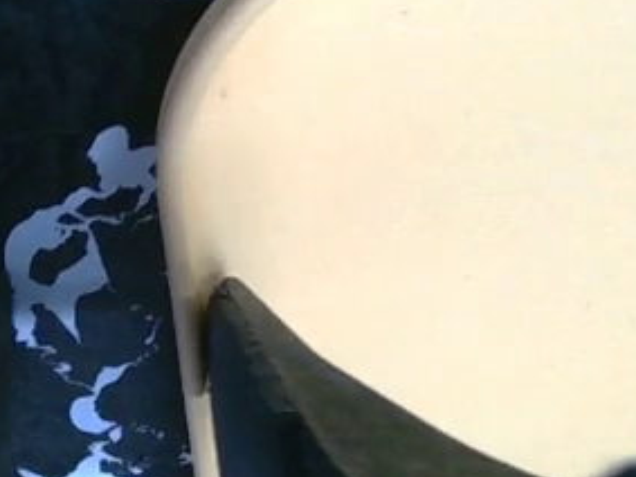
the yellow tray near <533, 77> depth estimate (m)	0.147
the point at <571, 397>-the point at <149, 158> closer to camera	point at <149, 158>
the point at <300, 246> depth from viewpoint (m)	0.154
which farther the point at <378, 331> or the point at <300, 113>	point at <378, 331>
